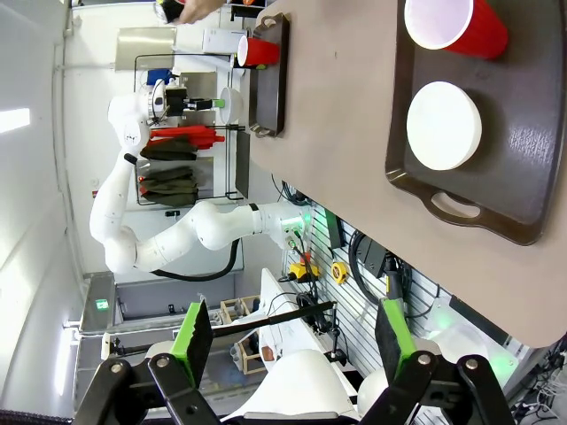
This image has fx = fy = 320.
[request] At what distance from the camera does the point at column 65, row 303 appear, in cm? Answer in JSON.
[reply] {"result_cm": 343.0}
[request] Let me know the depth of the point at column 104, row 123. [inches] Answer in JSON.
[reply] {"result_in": 142.1}
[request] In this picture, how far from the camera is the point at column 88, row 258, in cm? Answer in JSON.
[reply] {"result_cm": 422.0}
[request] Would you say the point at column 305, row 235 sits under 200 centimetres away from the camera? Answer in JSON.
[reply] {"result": true}
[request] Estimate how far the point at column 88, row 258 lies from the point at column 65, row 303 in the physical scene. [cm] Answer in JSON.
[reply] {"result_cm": 94.3}
